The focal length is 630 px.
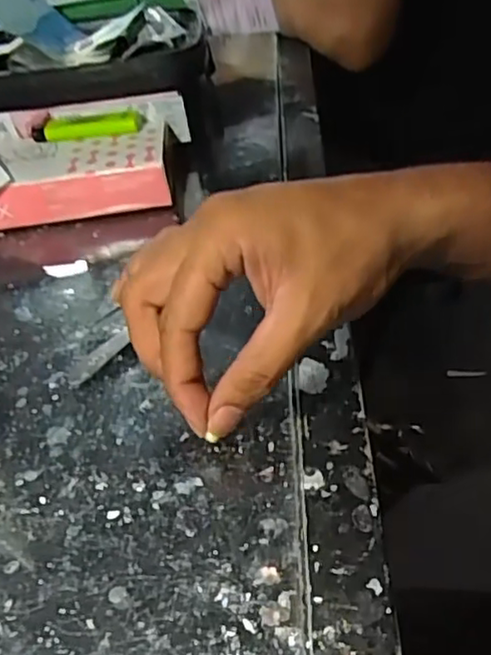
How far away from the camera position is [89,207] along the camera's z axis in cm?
47.8

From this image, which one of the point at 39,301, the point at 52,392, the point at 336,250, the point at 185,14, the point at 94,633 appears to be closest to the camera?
the point at 94,633

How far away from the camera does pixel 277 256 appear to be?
26.0 cm

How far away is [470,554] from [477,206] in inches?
38.87

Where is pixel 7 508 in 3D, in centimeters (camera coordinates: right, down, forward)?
(-10.5, 8.2, 27.9)

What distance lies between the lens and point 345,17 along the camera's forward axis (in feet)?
2.24

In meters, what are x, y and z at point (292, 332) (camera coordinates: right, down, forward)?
(0.020, 0.004, 0.259)

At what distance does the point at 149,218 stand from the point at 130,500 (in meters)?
0.26

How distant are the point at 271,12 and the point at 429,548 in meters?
0.90

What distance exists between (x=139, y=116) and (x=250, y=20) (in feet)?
0.67

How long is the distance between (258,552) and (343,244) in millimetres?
129

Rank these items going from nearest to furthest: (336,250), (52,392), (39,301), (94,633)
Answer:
(94,633) < (336,250) < (52,392) < (39,301)

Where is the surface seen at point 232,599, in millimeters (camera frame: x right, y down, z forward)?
(-5, 103, 225)

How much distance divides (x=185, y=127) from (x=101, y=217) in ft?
0.34

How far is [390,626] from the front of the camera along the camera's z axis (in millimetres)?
207

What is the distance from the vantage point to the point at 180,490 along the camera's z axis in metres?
0.27

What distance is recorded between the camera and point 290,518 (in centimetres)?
25.4

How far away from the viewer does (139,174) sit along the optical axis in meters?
0.47

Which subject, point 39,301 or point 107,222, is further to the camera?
point 107,222

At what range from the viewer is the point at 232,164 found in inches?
20.64

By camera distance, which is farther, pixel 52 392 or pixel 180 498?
pixel 52 392

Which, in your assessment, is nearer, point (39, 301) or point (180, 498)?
point (180, 498)

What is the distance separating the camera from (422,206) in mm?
279
